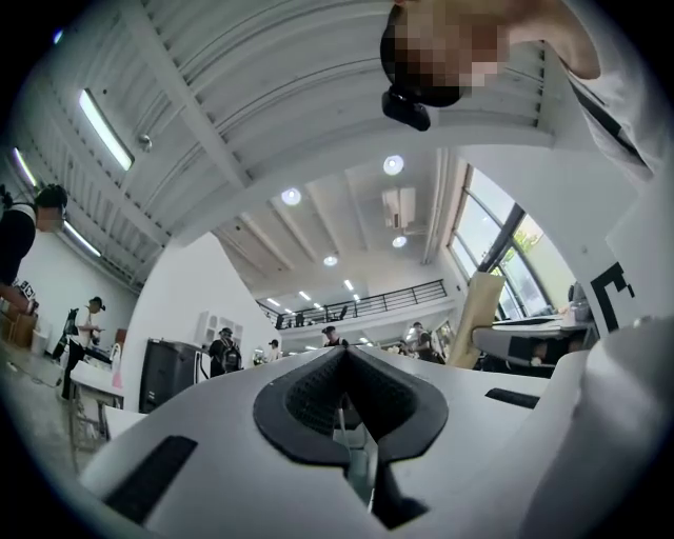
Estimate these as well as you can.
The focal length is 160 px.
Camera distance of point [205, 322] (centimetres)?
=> Approximately 238.8 cm.
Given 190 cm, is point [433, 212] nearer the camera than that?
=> nope
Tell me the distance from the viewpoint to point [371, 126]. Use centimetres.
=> Around 115.5 cm.
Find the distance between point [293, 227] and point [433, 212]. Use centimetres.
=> Roughly 493.9 cm in a straight line.
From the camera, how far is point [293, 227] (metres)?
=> About 5.923 m from the camera.
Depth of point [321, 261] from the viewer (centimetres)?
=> Maybe 784.6 cm.
